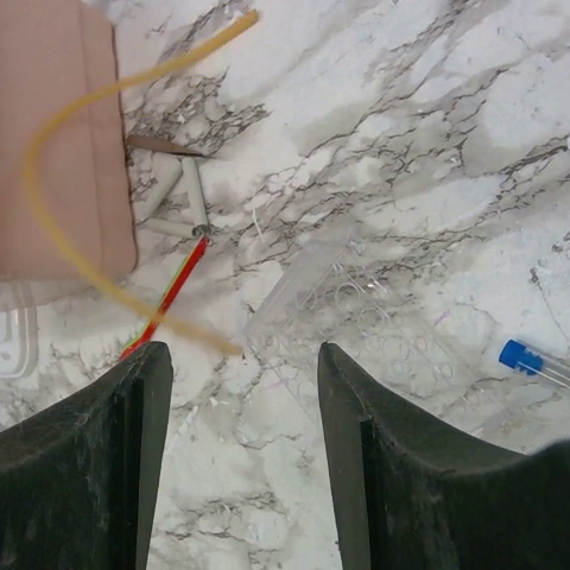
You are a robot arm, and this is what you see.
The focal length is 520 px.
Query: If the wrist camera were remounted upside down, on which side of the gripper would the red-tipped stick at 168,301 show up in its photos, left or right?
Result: right
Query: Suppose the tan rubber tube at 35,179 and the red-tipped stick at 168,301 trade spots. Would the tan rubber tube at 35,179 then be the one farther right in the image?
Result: yes
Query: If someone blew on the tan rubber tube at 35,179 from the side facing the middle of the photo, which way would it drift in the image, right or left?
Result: left
